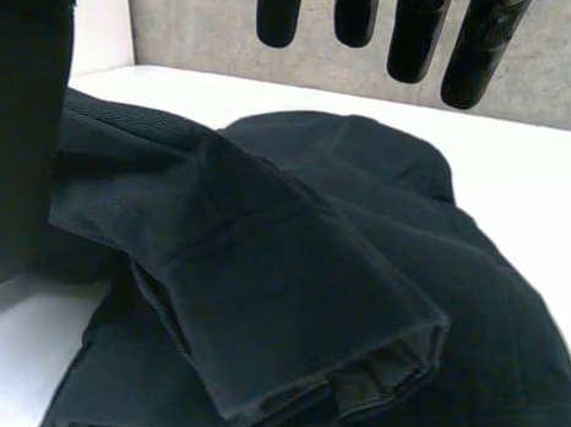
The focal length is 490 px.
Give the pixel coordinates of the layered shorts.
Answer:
(364, 327)

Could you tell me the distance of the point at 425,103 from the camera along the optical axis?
72.0cm

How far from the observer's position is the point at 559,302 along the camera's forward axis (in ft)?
1.00

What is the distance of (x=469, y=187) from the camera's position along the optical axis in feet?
1.51

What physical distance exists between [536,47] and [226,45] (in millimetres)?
490

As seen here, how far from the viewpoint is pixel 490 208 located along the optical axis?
421 millimetres

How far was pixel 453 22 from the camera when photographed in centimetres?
65.7

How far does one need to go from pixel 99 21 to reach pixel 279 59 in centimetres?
35.2

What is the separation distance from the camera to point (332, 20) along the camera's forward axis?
0.74 metres

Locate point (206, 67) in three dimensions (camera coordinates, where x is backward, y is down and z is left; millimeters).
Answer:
(-894, -272, 148)

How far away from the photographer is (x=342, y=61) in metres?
0.76

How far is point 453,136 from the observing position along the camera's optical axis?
604 millimetres

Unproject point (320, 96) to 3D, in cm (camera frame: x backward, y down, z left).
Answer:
(-76.5, -18.5, -5.5)

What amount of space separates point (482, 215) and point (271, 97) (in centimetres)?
43.4
